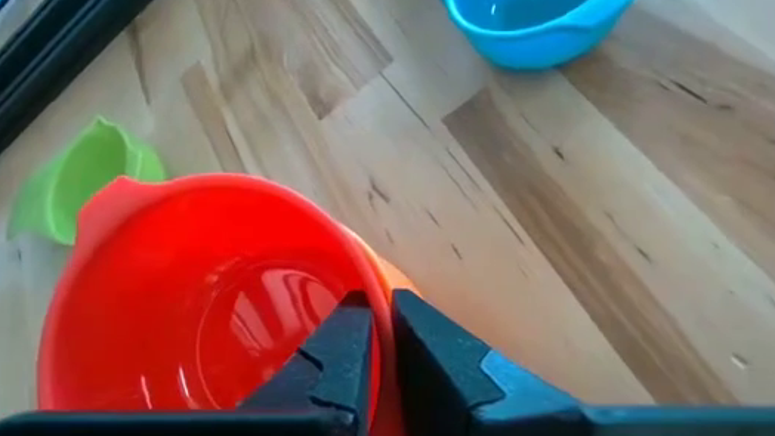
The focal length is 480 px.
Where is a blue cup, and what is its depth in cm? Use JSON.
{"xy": [534, 9], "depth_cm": 18.3}
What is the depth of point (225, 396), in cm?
13.9
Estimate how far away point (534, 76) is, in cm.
18.1
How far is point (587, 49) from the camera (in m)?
0.160
